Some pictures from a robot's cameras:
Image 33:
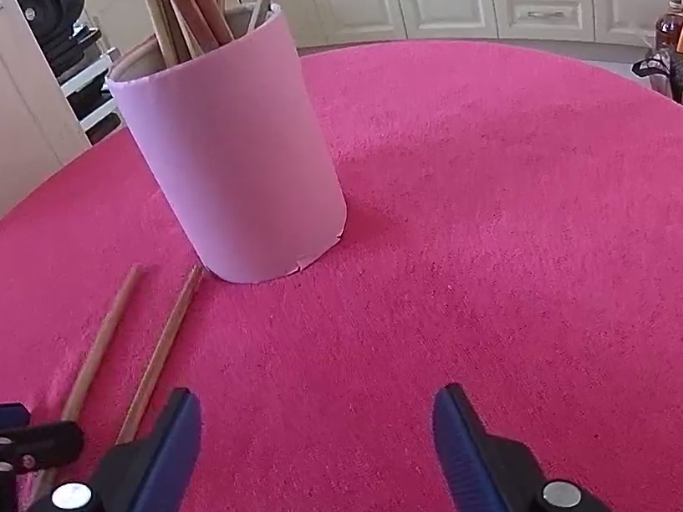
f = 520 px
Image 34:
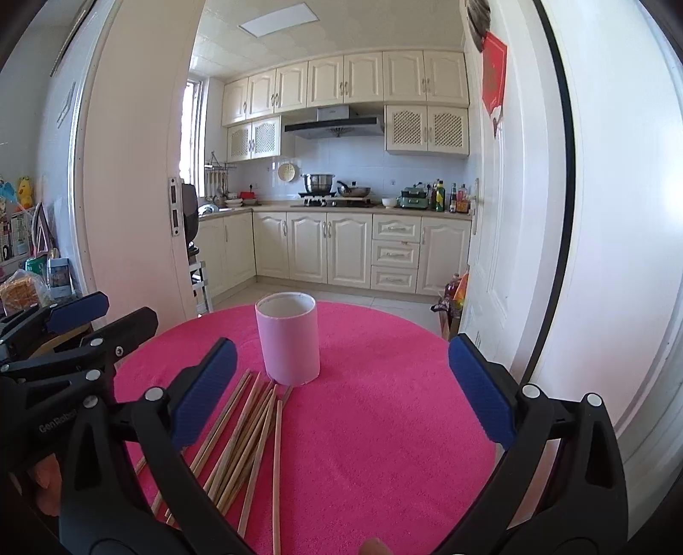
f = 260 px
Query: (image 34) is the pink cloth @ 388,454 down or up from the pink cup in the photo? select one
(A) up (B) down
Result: (B) down
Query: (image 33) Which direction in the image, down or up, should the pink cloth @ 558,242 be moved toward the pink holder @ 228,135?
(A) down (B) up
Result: (B) up
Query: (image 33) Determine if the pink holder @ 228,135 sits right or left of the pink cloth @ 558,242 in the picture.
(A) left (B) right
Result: (A) left
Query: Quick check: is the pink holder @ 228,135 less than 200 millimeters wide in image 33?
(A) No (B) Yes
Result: (B) Yes
